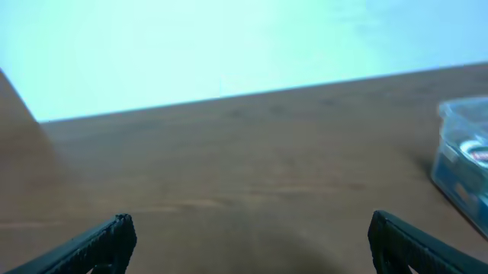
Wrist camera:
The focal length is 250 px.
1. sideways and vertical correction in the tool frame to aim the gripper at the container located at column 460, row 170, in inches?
Right 8.9 in, then down 2.8 in
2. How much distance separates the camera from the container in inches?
About 10.1 in
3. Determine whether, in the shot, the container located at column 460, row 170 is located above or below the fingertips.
Above
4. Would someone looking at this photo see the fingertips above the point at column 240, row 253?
Yes
